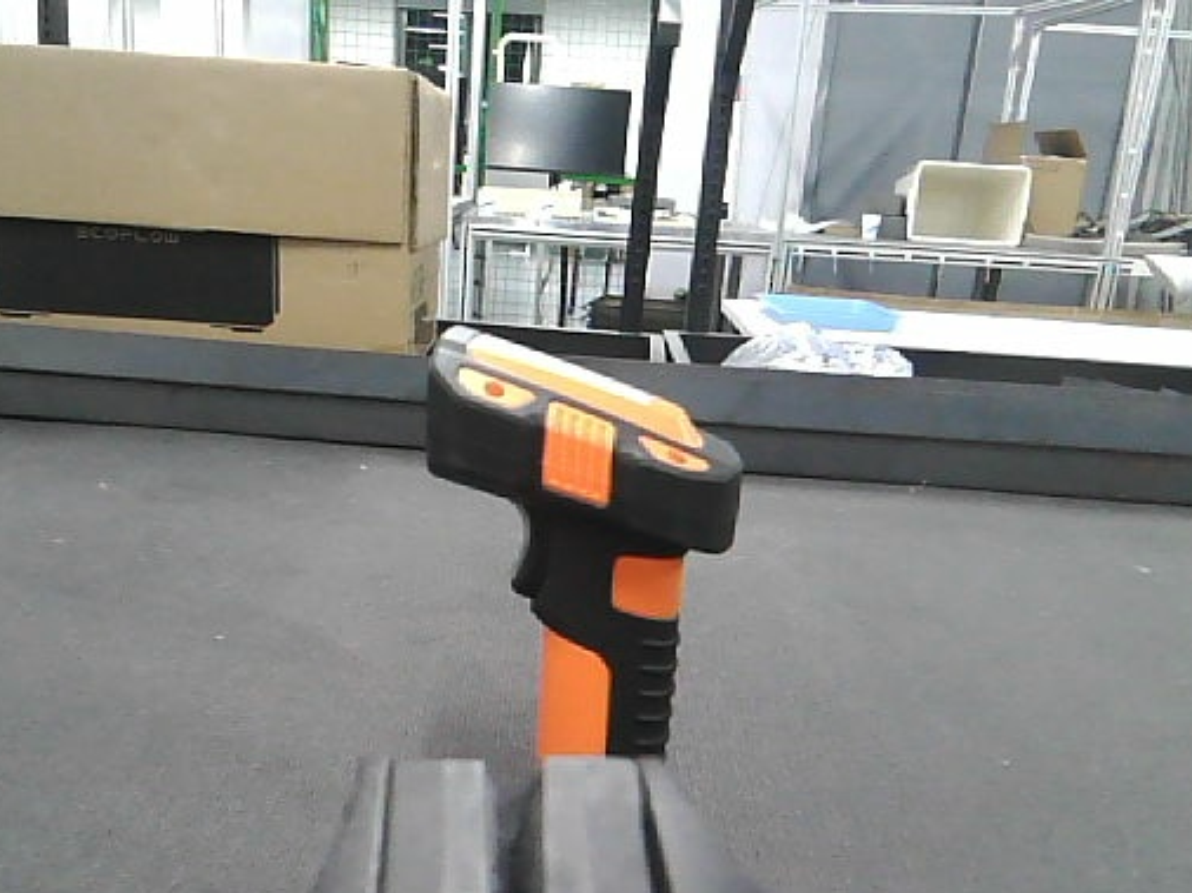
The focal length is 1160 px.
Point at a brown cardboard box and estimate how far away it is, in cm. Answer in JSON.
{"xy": [130, 175], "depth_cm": 91.8}
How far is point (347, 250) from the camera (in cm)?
93.8
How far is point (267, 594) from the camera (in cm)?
62.2
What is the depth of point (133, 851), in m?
0.398
